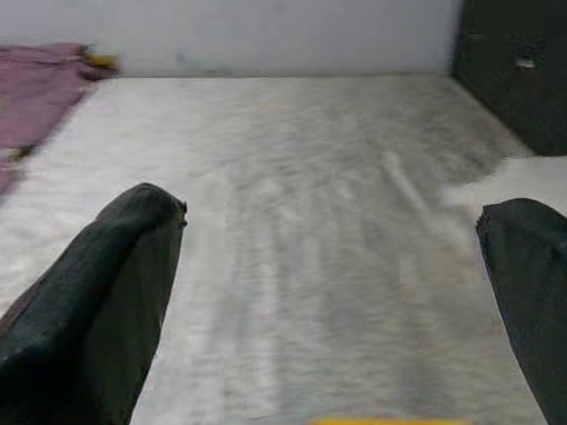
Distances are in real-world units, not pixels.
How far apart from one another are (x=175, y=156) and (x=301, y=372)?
595mm

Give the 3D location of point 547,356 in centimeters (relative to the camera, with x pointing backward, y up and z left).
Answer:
(-8.0, -2.5, -4.7)

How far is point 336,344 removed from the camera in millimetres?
578

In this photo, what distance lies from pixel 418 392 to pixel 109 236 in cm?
52.6

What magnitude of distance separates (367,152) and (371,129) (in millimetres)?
122

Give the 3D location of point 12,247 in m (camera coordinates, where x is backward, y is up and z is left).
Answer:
(-0.742, -0.055, 0.433)

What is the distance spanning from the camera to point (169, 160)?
3.183ft

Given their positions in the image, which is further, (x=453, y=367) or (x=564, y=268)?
(x=453, y=367)

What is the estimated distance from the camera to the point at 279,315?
0.62 m

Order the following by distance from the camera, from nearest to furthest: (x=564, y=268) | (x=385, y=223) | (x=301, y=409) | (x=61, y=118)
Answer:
(x=564, y=268) < (x=301, y=409) < (x=385, y=223) < (x=61, y=118)

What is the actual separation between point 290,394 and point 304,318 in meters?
0.11

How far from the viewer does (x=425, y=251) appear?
0.73 m

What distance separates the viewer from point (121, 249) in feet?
0.23

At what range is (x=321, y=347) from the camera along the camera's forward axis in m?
0.57

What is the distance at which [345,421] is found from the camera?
49.2 centimetres

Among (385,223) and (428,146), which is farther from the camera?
(428,146)

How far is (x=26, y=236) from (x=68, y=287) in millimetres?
807

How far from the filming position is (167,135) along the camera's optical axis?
3.524 ft

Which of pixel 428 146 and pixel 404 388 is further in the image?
pixel 428 146

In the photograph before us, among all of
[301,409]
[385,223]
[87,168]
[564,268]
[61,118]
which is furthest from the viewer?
[61,118]

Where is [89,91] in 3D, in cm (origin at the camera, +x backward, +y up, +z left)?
(-130.7, 34.9, 55.9)

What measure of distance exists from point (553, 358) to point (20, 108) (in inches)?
52.00

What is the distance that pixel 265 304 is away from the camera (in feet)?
2.08
